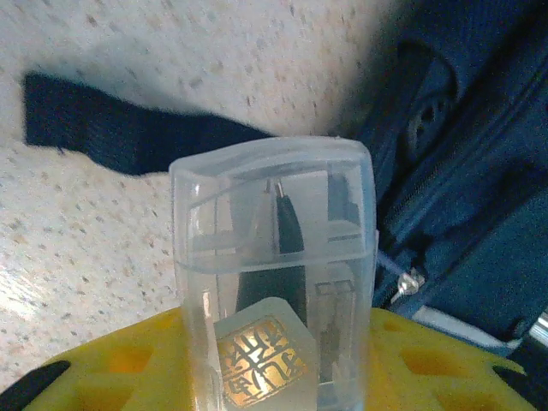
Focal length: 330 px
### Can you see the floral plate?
Nope.

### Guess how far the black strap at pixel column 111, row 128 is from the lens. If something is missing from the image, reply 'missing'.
Close to 11.9 cm.

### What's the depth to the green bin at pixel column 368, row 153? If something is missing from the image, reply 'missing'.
missing

